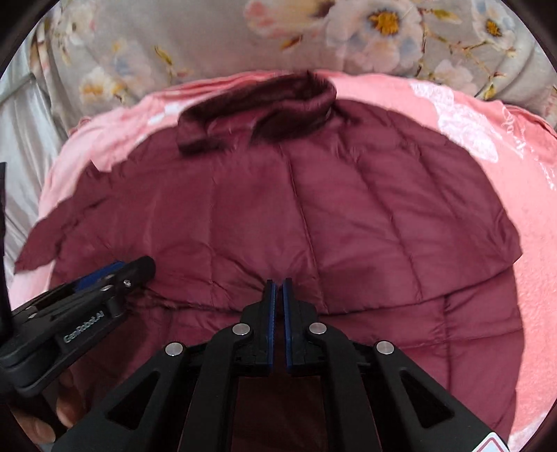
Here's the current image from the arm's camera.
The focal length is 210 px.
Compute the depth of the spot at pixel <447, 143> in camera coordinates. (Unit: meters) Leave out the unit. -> 0.173
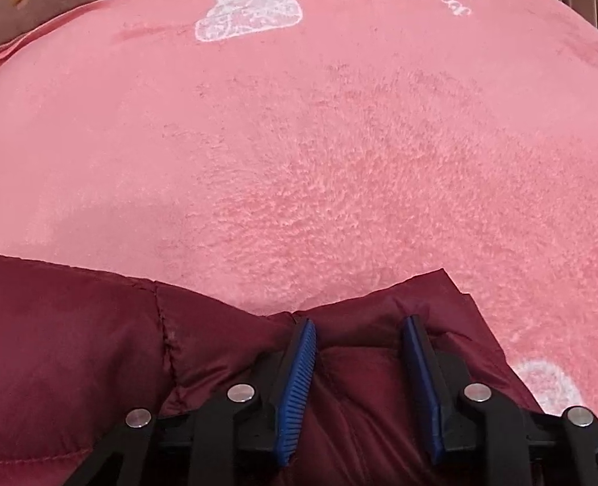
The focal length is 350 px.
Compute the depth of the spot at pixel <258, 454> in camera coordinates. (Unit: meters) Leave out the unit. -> 0.065
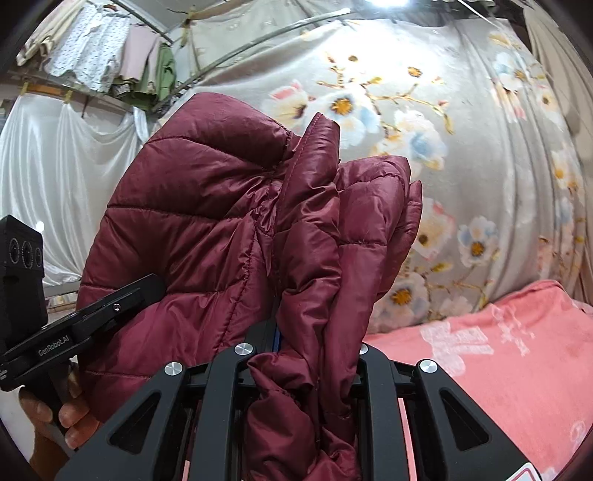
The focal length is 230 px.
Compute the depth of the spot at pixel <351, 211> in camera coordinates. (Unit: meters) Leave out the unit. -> 0.107
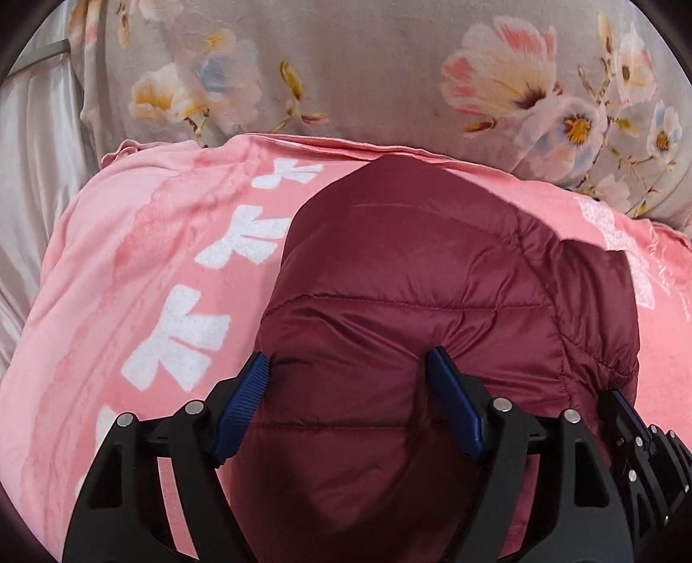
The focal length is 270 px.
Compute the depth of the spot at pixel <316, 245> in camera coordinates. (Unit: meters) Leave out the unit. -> 0.140
